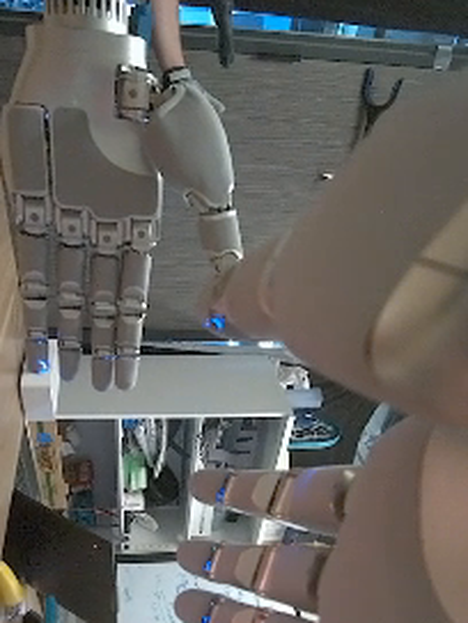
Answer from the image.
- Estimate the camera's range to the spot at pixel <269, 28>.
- about 183 cm
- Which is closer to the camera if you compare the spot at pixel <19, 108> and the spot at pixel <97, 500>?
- the spot at pixel <19, 108>
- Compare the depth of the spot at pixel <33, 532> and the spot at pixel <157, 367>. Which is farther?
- the spot at pixel <157, 367>
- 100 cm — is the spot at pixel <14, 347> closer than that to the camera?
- yes
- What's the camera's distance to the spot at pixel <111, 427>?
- about 176 cm
